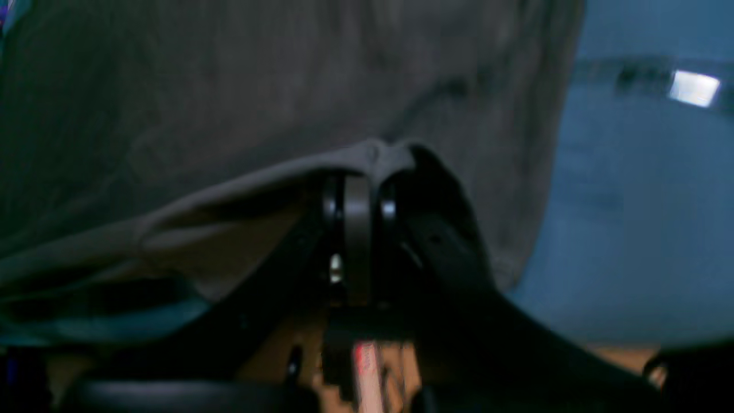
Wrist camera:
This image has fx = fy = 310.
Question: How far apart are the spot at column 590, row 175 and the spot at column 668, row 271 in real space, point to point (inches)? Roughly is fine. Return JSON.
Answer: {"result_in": 2}

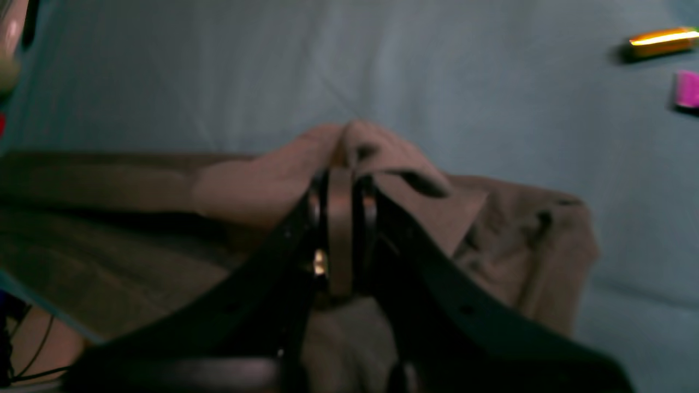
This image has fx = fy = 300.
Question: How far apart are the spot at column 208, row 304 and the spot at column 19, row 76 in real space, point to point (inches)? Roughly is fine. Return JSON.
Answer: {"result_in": 26}

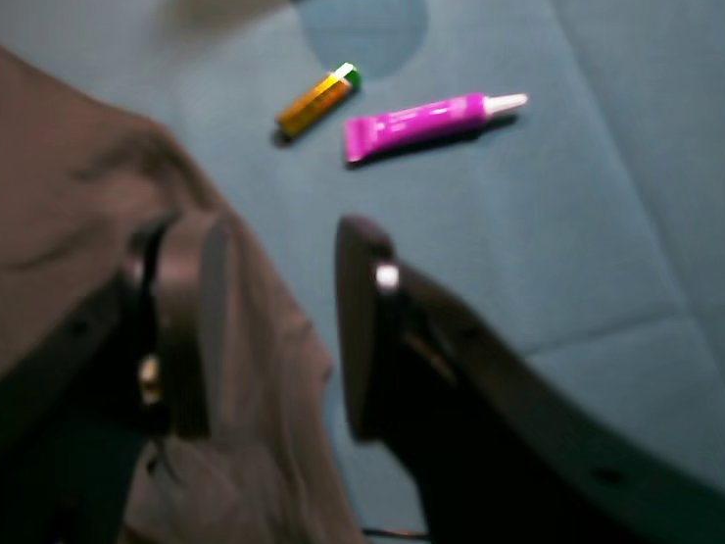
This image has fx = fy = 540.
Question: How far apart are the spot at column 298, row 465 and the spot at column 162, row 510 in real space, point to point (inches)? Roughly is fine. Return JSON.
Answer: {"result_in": 3}

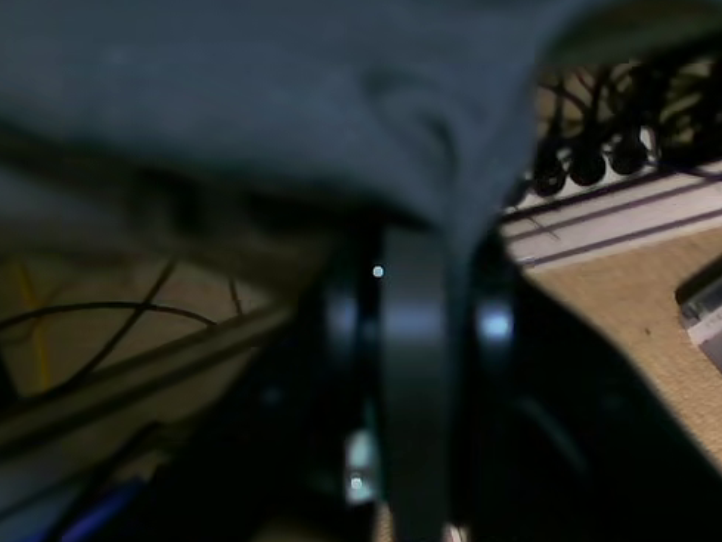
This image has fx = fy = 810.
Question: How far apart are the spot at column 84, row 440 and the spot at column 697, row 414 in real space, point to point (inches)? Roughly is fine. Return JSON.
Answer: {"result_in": 25}

